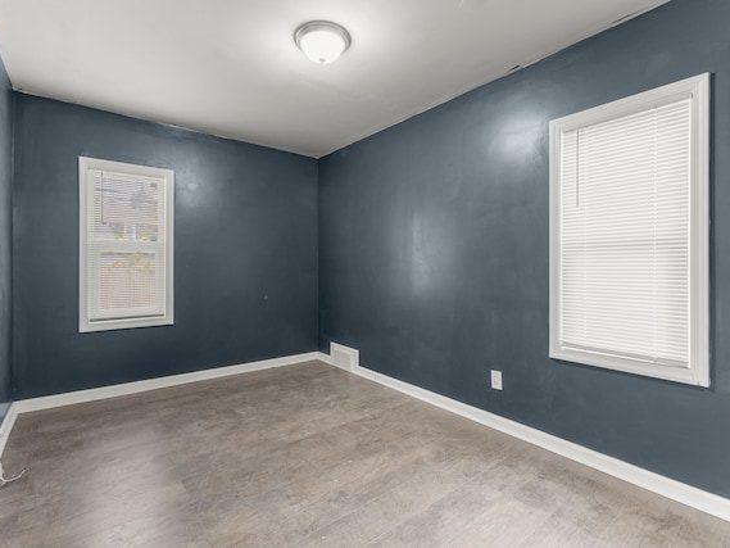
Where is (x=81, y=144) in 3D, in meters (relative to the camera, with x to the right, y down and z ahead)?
(-2.51, -1.15, 3.25)

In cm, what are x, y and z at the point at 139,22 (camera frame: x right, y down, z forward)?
(-132, -146, 215)

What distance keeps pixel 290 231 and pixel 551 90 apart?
10.2 ft

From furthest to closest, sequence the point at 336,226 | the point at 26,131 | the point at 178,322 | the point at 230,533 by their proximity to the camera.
the point at 336,226, the point at 178,322, the point at 26,131, the point at 230,533

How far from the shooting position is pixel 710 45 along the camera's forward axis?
185 centimetres

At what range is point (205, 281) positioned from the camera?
397 cm

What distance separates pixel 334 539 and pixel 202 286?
2.98 meters

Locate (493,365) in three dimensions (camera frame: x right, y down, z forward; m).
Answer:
(0.97, 0.69, 2.82)

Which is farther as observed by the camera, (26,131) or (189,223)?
(189,223)

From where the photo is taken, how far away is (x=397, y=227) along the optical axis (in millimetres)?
3690

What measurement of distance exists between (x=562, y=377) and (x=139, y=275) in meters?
3.71

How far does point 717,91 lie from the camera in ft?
5.99

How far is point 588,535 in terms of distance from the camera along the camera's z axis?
1.69 m

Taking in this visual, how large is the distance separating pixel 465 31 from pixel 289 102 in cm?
158

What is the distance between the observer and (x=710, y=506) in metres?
1.84

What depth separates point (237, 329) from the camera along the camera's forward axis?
418cm

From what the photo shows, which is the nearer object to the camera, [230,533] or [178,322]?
[230,533]

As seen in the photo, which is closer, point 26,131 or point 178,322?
point 26,131

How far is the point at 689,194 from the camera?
1.89 metres

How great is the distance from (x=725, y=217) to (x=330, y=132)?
3.24 metres

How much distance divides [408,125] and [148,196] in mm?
2628

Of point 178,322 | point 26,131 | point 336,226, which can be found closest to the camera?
point 26,131

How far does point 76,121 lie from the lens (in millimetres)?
3233
